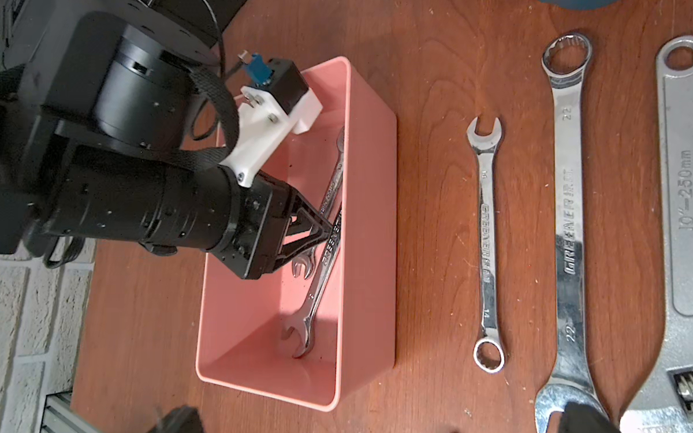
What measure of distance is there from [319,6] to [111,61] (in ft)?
1.006

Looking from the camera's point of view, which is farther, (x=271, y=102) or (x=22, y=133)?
(x=271, y=102)

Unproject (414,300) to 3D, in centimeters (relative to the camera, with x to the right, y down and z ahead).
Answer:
(5.7, 6.4, 31.6)

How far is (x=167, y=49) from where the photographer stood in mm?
197

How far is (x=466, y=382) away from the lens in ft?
0.920

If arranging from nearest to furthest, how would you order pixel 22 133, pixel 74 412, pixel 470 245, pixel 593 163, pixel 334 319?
pixel 22 133, pixel 593 163, pixel 470 245, pixel 334 319, pixel 74 412

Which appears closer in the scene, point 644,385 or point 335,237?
point 644,385

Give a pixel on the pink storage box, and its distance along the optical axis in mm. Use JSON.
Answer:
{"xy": [371, 228], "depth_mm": 295}

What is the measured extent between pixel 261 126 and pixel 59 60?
0.400ft

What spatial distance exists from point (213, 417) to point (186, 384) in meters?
0.067

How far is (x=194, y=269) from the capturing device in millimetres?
528

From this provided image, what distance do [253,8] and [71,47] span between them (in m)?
0.389

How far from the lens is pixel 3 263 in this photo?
69.6 centimetres

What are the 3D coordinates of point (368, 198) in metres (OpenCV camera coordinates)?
(0.018, -0.013, 0.295)

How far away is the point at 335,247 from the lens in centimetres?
37.1

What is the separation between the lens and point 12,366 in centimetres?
72.4

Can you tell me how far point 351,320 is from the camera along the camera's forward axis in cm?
26.9

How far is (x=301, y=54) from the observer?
45.5 cm
